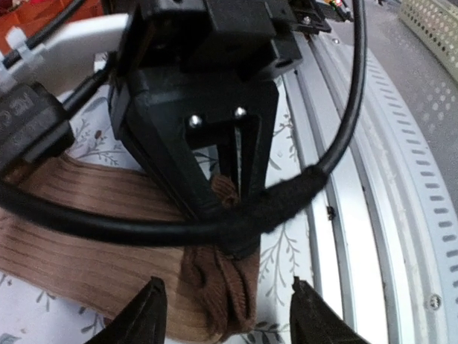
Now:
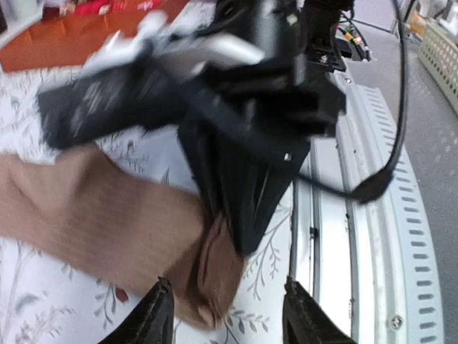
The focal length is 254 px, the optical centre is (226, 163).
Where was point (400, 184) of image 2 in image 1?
[412, 147]
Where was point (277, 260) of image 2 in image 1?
[295, 252]
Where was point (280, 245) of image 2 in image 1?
[296, 233]
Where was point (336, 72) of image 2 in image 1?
[321, 33]
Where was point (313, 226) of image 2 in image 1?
[328, 204]
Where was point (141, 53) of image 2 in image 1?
moved
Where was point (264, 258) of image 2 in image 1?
[279, 253]
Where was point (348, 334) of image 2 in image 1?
[387, 325]
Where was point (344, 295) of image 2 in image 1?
[374, 280]
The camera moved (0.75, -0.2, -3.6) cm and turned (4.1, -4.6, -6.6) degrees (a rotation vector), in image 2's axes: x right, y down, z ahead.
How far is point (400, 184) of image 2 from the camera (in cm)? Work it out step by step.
In image 1: (412, 147)
Lens distortion: too large to triangulate
Estimated depth ~ 19.5 cm
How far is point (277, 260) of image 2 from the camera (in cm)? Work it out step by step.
In image 1: (295, 252)
Lens distortion: too large to triangulate
Estimated depth ~ 15.6 cm
